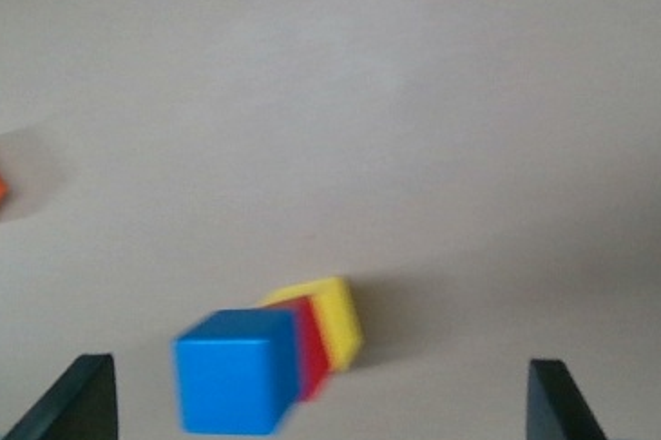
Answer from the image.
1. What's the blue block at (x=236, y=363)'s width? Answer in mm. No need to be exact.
62 millimetres
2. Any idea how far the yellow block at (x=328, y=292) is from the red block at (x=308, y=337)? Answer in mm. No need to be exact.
55 millimetres
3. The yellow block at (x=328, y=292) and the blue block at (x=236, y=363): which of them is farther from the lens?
the yellow block
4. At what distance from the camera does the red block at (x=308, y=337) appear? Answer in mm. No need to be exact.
401 millimetres
